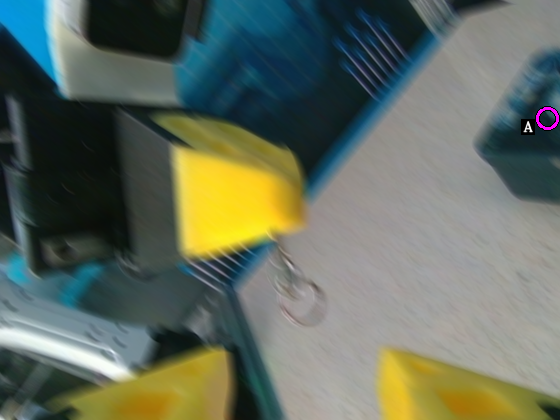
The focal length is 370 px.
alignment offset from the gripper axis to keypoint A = 0.21 m right, 0.02 m up
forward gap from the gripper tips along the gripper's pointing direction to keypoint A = 0.25 m
